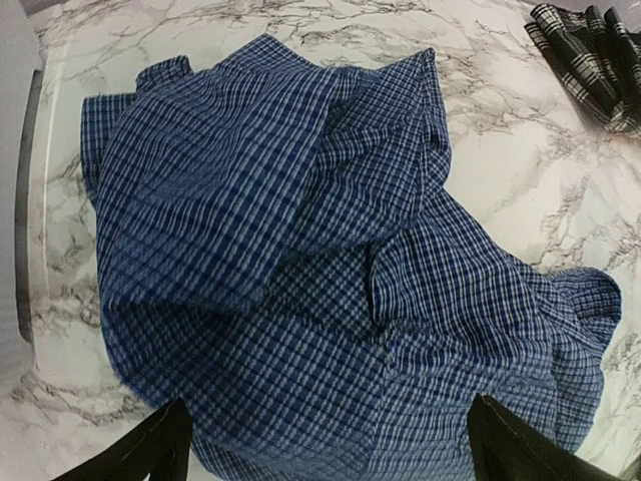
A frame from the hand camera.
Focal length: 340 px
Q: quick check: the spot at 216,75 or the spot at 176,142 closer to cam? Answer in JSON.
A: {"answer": "spot at 176,142"}
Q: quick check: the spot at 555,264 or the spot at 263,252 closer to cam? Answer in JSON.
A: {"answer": "spot at 263,252"}
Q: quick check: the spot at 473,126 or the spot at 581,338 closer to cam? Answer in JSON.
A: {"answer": "spot at 581,338"}
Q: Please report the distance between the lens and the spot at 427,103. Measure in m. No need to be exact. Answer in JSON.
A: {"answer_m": 0.25}
